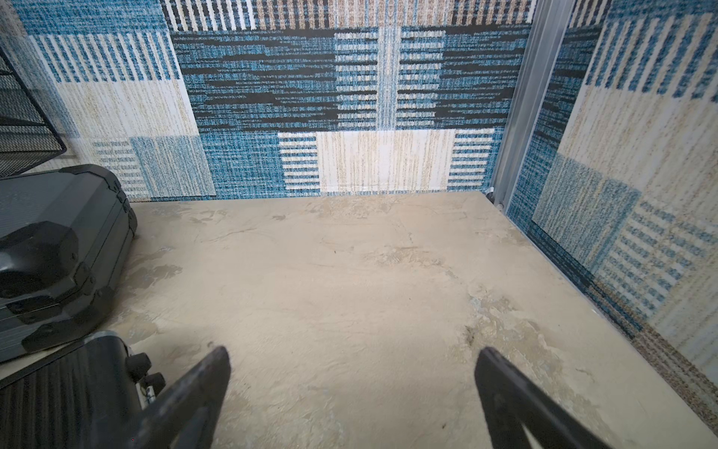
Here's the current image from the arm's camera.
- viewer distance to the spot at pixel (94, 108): 0.435 m
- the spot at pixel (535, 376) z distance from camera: 0.211 m
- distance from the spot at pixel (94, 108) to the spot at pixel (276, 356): 0.524 m
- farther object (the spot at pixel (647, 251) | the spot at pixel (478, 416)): the spot at pixel (647, 251)
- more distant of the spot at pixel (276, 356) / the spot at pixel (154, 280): the spot at pixel (154, 280)
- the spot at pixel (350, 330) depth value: 0.248 m
